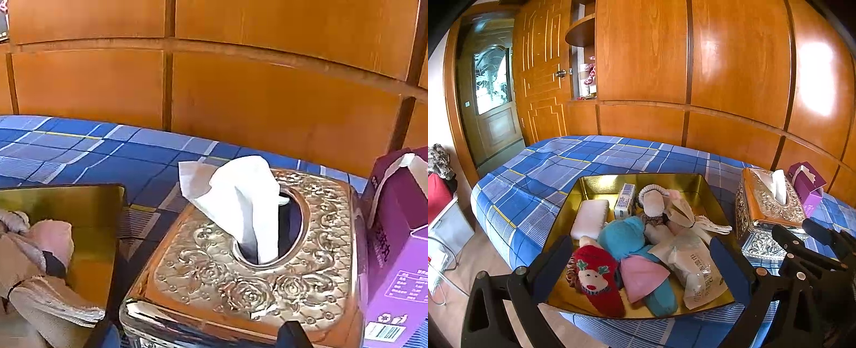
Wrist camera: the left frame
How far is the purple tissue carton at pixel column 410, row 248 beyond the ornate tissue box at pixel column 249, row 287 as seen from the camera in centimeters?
3 cm

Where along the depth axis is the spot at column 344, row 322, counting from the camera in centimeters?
13 cm

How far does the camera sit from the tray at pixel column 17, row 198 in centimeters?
32 cm

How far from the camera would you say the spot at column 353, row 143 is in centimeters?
51 cm

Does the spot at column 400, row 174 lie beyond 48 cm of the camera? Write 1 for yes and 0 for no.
0

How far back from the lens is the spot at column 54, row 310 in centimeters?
18 cm

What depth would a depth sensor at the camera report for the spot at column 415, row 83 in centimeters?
44 cm

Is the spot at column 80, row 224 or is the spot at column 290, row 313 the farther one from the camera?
The spot at column 80, row 224

